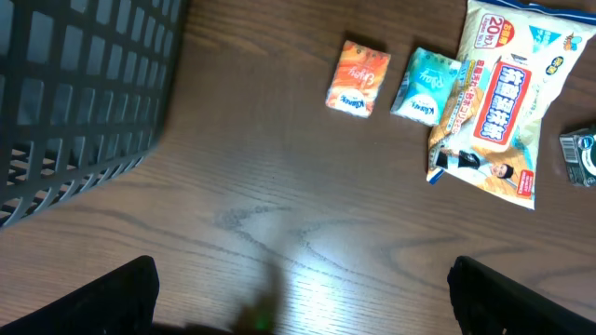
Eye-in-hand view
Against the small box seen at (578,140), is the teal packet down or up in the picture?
Up
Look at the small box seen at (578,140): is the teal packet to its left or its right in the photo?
Left
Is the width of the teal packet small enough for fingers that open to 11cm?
Yes
